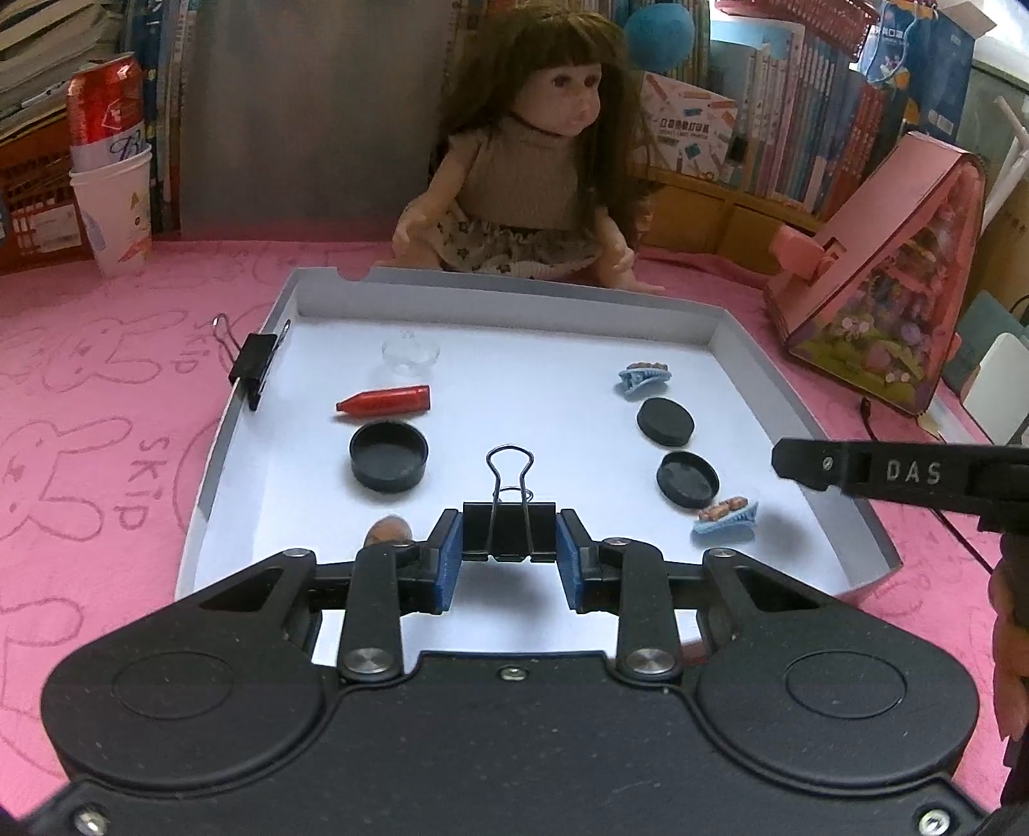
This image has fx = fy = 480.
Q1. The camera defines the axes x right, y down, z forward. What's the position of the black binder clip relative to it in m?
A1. [-0.001, 0.035, 0.151]

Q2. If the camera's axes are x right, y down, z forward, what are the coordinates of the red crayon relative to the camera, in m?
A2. [-0.059, -0.002, 0.220]

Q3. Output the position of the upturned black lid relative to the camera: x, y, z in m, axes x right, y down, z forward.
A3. [-0.053, 0.021, 0.200]

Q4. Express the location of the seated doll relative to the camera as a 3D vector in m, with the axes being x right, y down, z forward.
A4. [0.015, -0.181, 0.323]

